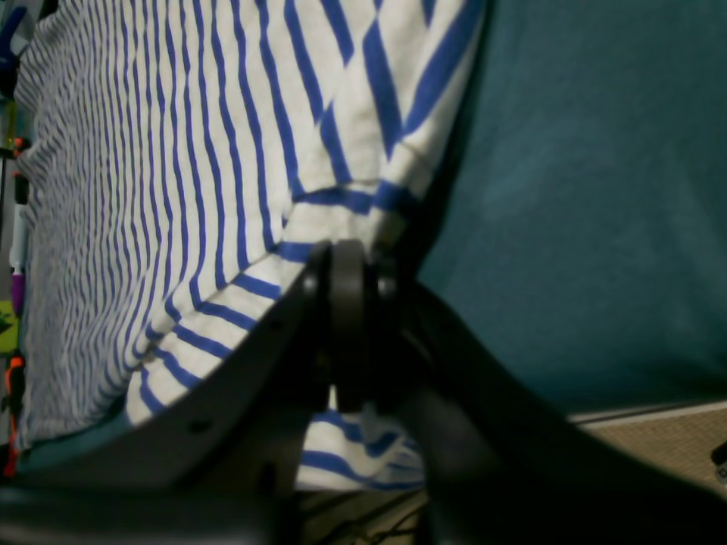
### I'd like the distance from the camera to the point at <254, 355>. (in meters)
0.073 meters

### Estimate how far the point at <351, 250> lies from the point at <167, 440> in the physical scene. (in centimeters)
5.7 centimeters

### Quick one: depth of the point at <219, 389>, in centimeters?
6.5 centimeters

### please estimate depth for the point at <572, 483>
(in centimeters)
4.8 centimeters

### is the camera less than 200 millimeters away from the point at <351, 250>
yes

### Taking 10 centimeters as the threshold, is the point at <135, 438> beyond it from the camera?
no

